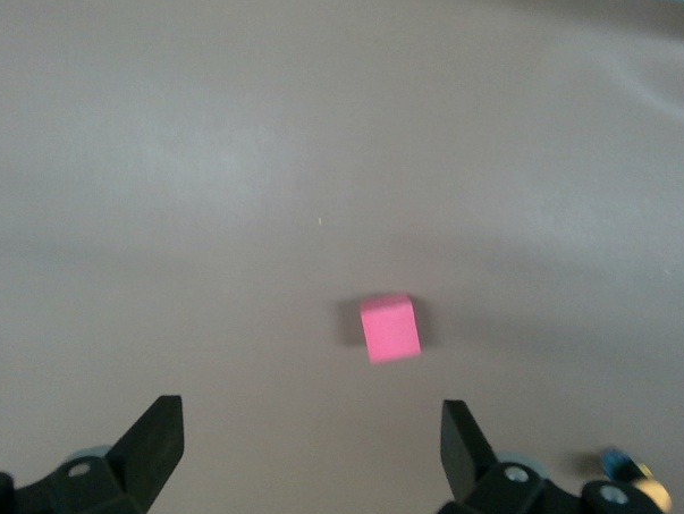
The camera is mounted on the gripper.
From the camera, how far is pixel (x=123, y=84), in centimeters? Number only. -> 54.0
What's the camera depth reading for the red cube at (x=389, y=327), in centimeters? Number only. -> 50.2
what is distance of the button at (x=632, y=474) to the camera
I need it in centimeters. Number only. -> 53.3
